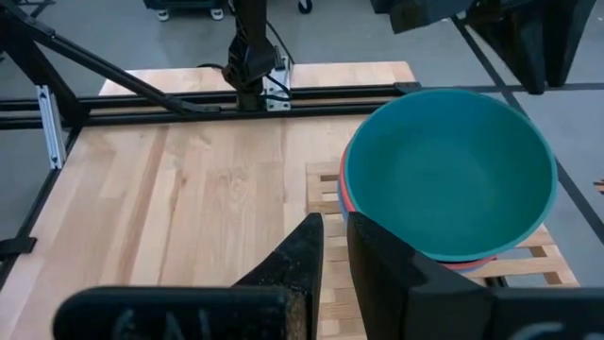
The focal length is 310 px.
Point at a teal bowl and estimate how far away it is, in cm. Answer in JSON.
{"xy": [449, 164], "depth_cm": 28.9}
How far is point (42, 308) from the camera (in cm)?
43.1
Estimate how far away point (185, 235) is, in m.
0.496
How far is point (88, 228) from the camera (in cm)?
50.3
